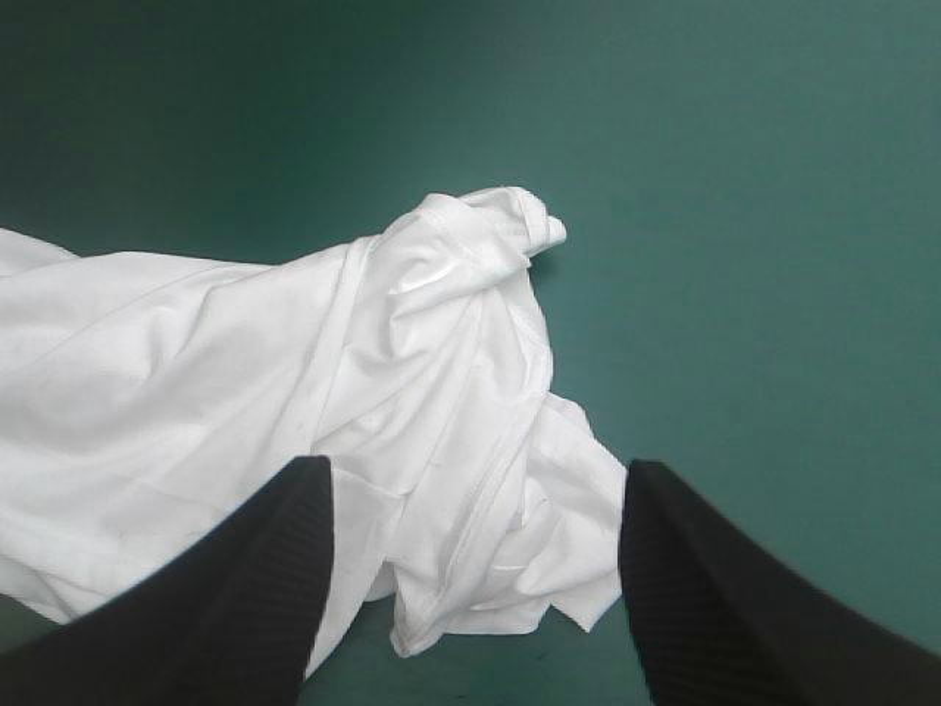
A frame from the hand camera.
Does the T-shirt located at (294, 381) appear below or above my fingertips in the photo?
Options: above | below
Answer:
above
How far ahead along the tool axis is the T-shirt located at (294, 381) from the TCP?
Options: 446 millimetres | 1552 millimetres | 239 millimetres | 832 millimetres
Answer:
239 millimetres
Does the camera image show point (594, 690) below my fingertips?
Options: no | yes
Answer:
yes
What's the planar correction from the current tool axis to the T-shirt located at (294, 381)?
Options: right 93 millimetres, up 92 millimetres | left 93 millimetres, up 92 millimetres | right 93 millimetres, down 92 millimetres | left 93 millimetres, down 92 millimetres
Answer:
left 93 millimetres, down 92 millimetres
